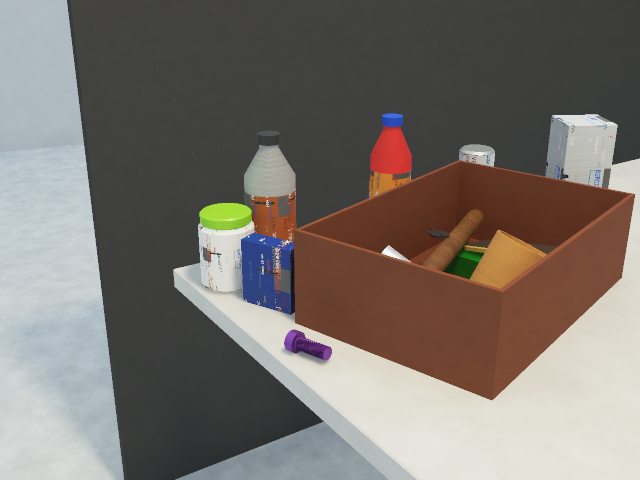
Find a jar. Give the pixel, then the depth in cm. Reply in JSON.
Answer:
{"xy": [223, 245], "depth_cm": 94.6}

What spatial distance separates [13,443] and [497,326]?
135.2 cm

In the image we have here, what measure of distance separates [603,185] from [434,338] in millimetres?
431

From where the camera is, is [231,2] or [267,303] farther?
[231,2]

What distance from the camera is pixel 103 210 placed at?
130.6 cm

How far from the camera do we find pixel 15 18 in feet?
12.626

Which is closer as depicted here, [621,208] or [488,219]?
[621,208]

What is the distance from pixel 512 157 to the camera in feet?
6.049

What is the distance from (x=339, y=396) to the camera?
75.6cm

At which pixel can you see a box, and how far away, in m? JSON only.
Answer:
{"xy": [268, 272], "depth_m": 0.918}

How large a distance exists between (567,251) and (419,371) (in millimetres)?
210

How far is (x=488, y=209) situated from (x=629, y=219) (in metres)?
0.205

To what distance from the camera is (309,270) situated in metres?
0.860

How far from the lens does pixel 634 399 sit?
2.465ft

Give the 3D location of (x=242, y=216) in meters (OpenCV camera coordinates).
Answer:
(-0.098, -0.030, 0.948)

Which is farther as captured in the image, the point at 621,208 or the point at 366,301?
the point at 621,208

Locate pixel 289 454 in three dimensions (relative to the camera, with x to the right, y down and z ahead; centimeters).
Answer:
(-6.7, 47.3, 165.5)

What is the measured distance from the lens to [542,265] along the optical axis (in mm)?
771

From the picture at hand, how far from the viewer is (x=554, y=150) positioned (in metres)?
1.069
